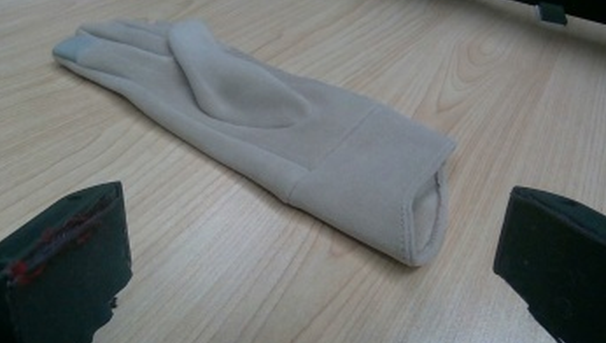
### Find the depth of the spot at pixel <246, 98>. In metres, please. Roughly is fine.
0.20 m

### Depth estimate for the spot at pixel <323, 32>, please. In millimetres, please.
297 mm

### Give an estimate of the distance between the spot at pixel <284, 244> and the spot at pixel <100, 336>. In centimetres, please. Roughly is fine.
7 cm

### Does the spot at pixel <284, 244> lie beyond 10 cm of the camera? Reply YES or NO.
YES

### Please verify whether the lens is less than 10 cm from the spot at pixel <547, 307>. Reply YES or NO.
YES

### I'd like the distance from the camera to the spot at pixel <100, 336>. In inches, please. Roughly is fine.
5 in

